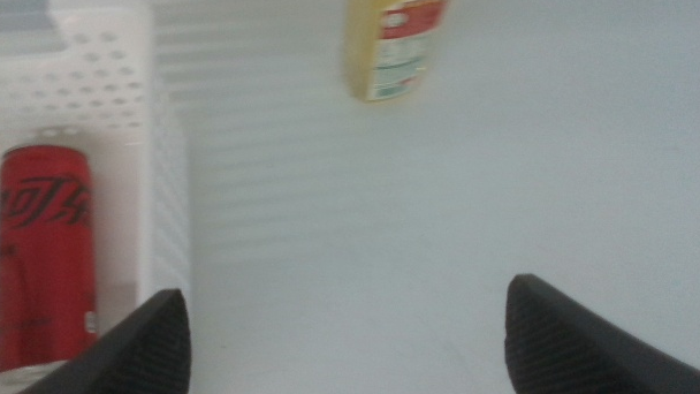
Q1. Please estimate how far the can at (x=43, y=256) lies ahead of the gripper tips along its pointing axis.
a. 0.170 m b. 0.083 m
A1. a

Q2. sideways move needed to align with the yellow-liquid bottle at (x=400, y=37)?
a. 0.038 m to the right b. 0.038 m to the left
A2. a

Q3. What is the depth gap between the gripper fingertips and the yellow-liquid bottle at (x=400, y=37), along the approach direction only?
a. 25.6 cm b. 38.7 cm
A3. a

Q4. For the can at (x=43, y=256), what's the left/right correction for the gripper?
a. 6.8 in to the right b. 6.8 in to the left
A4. b

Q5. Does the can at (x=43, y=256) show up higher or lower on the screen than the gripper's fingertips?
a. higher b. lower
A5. a

